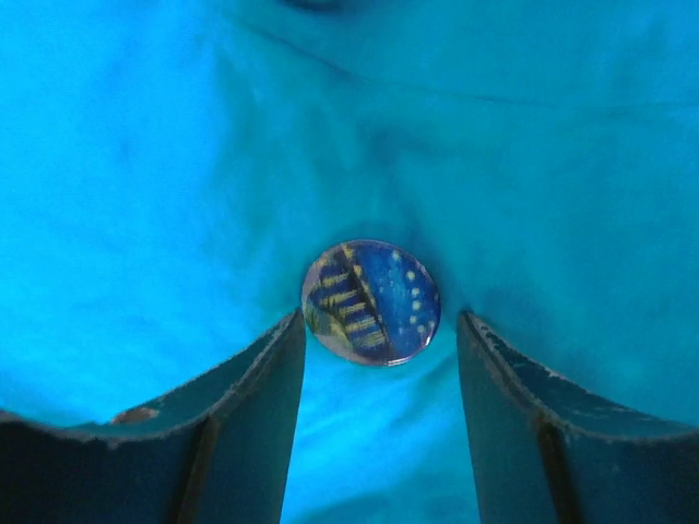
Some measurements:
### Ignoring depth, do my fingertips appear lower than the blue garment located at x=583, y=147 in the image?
Yes

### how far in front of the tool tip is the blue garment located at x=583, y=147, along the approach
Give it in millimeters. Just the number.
21

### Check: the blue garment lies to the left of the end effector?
No

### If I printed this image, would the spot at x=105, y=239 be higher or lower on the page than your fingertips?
Higher

